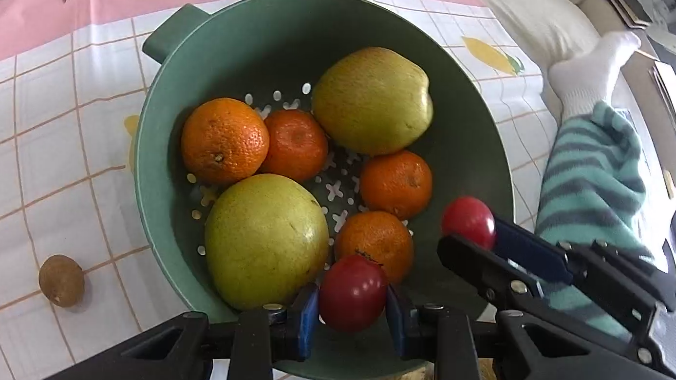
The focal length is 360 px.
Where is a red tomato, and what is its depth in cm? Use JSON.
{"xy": [353, 292], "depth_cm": 13.5}
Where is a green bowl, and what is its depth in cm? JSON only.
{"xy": [266, 48], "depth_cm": 18.9}
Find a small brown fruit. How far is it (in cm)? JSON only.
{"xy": [61, 276], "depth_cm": 13.2}
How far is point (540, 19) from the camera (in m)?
0.491
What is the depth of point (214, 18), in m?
0.138
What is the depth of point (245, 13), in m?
0.154
